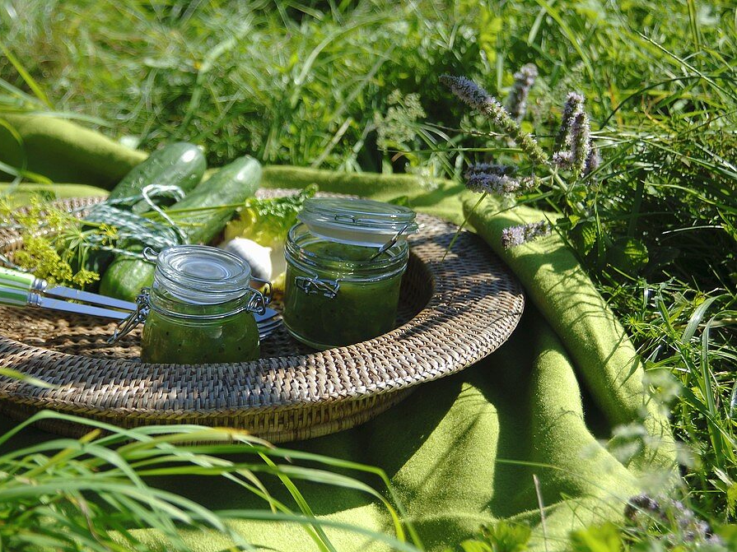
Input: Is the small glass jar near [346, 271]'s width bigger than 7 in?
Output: no
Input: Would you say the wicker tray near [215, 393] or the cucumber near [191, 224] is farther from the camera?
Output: the cucumber
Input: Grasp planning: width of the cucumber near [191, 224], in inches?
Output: approx. 1.6 in
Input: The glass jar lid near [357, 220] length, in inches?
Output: approx. 3.3 in
